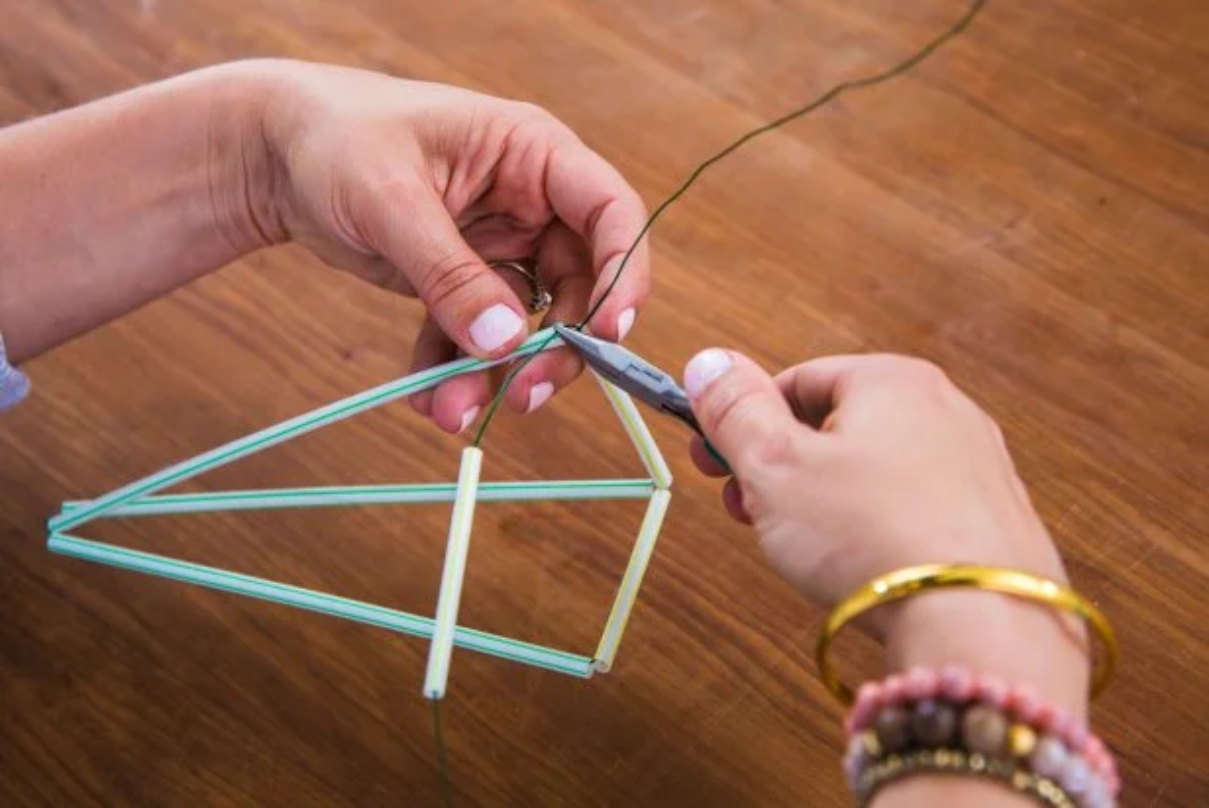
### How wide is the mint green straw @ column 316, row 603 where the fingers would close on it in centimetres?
Roughly 0.5 cm.

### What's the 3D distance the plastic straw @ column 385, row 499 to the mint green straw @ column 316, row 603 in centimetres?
Approximately 3.6 cm.

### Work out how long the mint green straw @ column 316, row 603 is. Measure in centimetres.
Probably 15.6 cm.

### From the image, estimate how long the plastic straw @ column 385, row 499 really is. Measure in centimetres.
Best guess, 16.9 cm.

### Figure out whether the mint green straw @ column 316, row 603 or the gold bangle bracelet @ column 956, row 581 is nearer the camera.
Closer: the gold bangle bracelet

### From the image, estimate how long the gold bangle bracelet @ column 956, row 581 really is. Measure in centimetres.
around 5.9 cm

